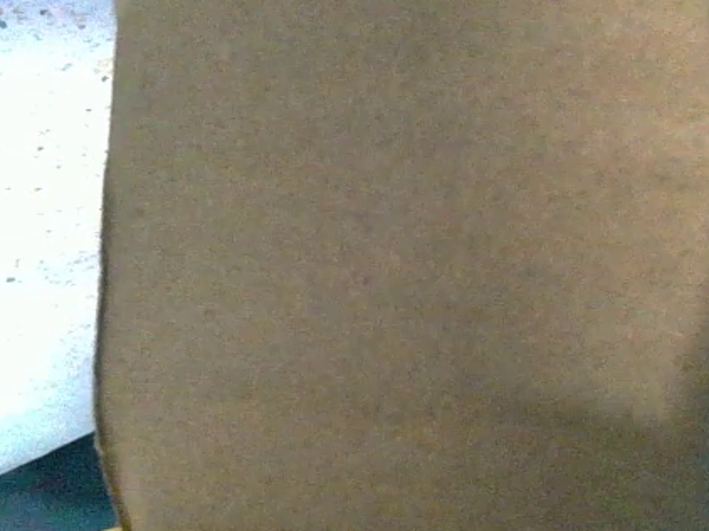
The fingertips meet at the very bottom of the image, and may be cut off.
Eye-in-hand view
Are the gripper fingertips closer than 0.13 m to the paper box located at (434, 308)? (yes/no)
yes

